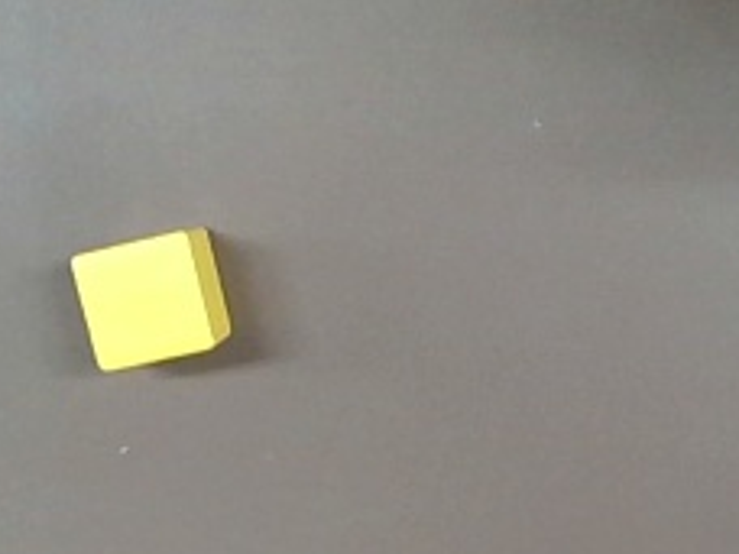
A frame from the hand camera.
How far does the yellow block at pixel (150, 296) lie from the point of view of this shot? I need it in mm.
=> Around 513 mm
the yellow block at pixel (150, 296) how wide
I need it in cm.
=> Around 5.6 cm
